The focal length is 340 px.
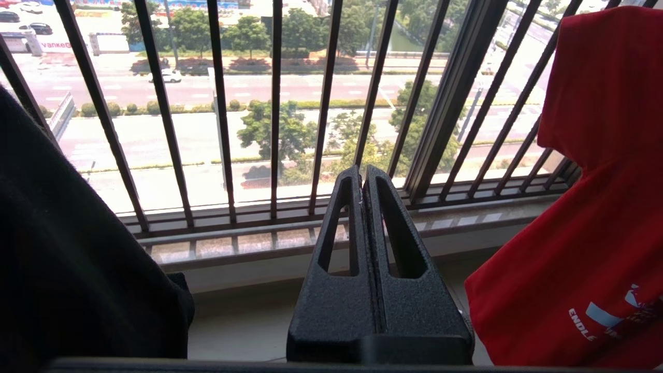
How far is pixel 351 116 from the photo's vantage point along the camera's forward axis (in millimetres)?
1016

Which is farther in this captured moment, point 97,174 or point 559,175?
point 559,175

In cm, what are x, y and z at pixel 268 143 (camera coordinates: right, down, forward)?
(-18.8, -13.9, 99.8)

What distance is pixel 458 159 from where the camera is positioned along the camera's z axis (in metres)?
1.241

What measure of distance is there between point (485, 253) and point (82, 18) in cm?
148.8

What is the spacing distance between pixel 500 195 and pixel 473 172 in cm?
18.9

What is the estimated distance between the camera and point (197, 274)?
1.089 m

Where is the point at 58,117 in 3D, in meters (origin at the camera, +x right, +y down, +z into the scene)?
(-0.654, -0.174, 0.799)

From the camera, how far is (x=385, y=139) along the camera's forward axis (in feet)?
3.583

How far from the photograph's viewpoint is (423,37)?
92.1 cm

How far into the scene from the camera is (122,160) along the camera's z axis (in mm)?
911

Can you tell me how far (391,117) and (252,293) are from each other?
76.7 centimetres

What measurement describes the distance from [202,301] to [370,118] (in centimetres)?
83.7

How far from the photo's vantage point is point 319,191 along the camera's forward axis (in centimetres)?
116.2

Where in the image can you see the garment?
[595, 207]

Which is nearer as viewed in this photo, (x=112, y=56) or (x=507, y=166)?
(x=112, y=56)

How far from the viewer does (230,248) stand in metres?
1.080
